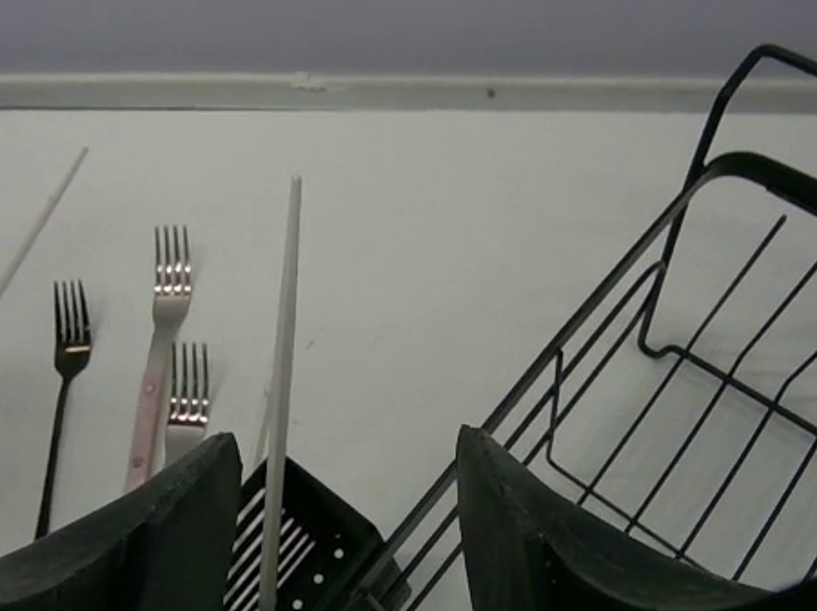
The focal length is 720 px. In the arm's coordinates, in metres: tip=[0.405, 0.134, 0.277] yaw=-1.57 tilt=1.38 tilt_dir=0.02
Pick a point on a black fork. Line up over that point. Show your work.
Black fork: pixel (71, 320)
Where the gripper would land: (397, 574)
Offset right in the image ~ -0.216 m
Offset up in the image ~ 0.189 m
Image right, in the arm's axes = (cos(yaw), sin(yaw)) = (cos(-1.57), sin(-1.57)) = (0.001, -1.000)
Image up, in the arm's axes = (-sin(yaw), cos(yaw)) = (1.000, 0.001)
Move = offset right * image right + offset up * image up = -0.216 * (0.001, -1.000) + 0.189 * (1.000, 0.001) = (0.189, 0.216) m
Goal = tip + move = (0.405, 0.134) + (0.189, 0.216) = (0.594, 0.350) m
Length of the move = sqrt(0.189**2 + 0.216**2) = 0.287 m
Lined up already (within 0.02 m)? 0.287 >= 0.02, so no
